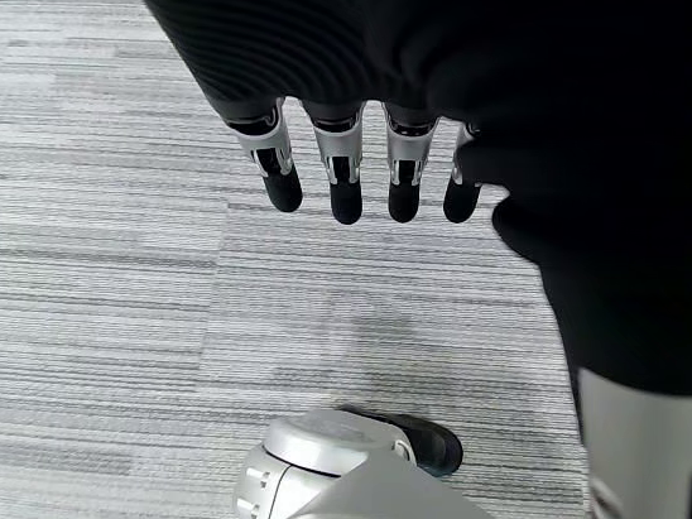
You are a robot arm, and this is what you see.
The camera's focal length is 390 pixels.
Compare the depth of pixel (80, 53) and pixel (387, 369); which is closer to the camera?

pixel (387, 369)

Of pixel (186, 411) and pixel (413, 166), which sits deeper in the scene?

pixel (186, 411)

What's the depth of pixel (429, 198) in this frame? [inches] Round it. Digits only.

25

